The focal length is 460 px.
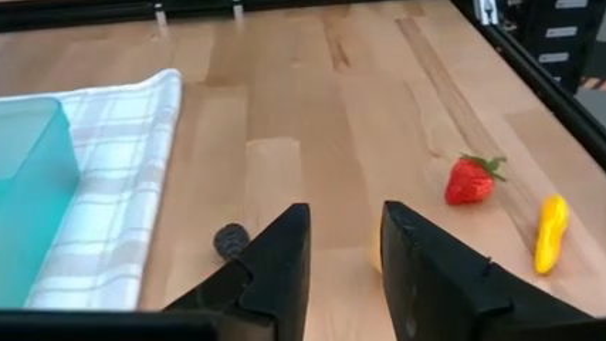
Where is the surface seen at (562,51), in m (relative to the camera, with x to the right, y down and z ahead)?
(0.400, -0.183, 0.693)

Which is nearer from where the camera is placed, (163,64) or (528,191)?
(528,191)

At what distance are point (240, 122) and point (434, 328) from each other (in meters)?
0.371

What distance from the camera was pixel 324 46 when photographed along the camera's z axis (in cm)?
54.6

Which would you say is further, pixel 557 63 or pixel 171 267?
pixel 557 63

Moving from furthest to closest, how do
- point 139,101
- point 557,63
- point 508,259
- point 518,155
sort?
point 557,63 → point 139,101 → point 518,155 → point 508,259

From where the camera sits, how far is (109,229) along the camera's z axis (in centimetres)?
32.5

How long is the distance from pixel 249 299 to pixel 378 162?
1.047 ft

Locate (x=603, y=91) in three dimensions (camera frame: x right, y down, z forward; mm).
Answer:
(1308, -343, 1961)

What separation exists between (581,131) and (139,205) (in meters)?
0.365

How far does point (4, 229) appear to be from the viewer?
0.259 meters

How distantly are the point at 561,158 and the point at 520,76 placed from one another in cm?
15.1

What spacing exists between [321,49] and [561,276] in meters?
0.357

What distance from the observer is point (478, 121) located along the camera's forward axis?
0.413 metres

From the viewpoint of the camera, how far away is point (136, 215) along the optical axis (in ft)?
1.069

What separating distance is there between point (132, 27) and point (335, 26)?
0.276m

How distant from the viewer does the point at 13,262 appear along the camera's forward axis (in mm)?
268

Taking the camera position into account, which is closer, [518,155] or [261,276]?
[261,276]

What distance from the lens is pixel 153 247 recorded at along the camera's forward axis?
0.317m

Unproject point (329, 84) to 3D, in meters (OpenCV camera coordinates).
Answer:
(0.028, -0.089, 0.474)

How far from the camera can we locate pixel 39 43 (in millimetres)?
593

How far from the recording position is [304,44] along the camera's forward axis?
1.799 feet

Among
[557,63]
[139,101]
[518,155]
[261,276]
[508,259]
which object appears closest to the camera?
[261,276]
